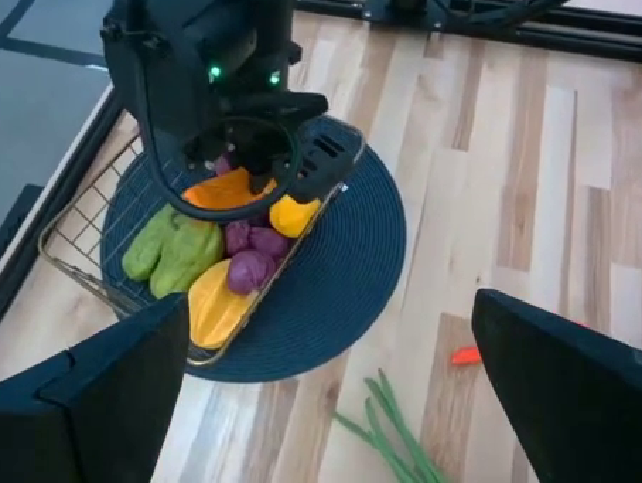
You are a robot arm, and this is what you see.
**Question:** If the green fruit at (144, 251) and the yellow fruit at (294, 216) swapped places, would the green fruit at (144, 251) end up farther right in the picture?
**Answer:** yes

**Question:** Relative to the green fruit at (144, 251), is steering to the right a move toward or away from it?
**Answer:** away from

